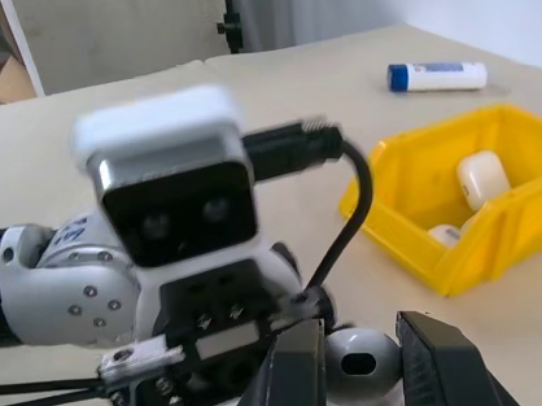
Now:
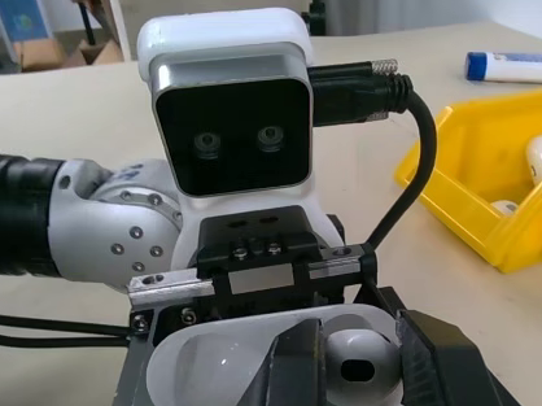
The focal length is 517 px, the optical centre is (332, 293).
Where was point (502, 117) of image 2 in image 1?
[432, 143]
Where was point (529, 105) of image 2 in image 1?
[455, 129]
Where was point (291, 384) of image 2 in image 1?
on the gripper
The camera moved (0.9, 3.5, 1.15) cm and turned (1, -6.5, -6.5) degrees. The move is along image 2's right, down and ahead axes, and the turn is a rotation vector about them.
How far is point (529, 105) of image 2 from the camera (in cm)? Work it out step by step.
In image 1: (455, 129)
Lens distortion: small
Without the rotation = (455, 129) rotated by (-1, 6.5, 6.5) degrees = (536, 152)
Shift in y = 152 - 105 = 47 px
Pixels from centre = 152 - 293 = -141 px
Depth = (focal length · move down - pixels from centre · move ahead) / shift = (517 · 3.5 - (-141) · 1.15) / 47 = (1809.5 - (-162.15)) / 47 = 1971.65 / 47 = 42.0 cm
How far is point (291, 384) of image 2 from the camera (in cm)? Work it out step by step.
In image 1: it moves with the camera, so can't triangulate
Depth by eye ≈ 7.1 cm
